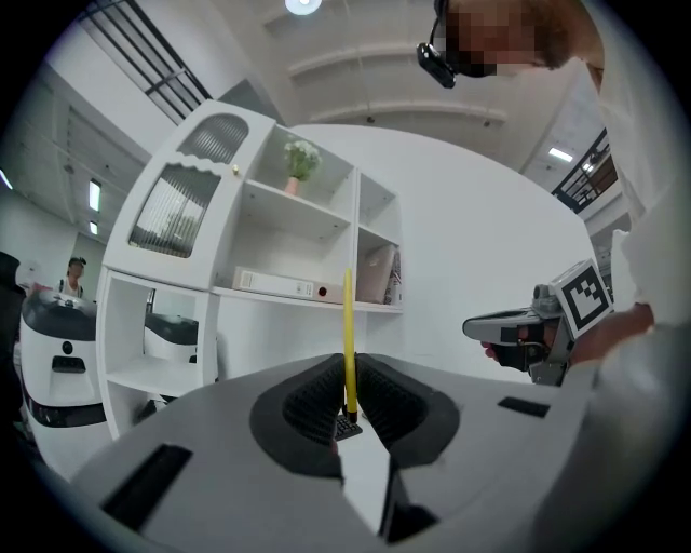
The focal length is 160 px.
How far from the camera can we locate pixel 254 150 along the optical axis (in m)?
0.395

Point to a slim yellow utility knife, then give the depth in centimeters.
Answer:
[349,331], 11.0 centimeters

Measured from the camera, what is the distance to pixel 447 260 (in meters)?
0.905

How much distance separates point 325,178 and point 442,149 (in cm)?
128.6

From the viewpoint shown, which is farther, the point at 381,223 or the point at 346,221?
the point at 381,223

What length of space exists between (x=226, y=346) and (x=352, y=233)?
1.333 metres

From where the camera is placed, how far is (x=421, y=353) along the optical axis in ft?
2.647

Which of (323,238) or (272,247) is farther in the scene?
(323,238)

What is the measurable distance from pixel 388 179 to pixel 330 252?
0.908 m

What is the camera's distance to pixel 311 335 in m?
0.986

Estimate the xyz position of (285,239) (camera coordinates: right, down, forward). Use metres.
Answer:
(-0.270, -0.155, 0.675)

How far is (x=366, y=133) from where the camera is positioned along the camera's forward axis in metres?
1.445

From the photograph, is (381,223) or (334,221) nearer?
(334,221)

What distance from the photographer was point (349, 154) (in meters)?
1.366

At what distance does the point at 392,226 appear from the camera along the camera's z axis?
820mm

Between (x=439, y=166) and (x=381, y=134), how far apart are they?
767 mm

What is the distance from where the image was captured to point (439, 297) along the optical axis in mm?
862

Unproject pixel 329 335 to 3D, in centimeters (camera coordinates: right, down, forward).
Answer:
(-10.9, 37.2, 96.2)
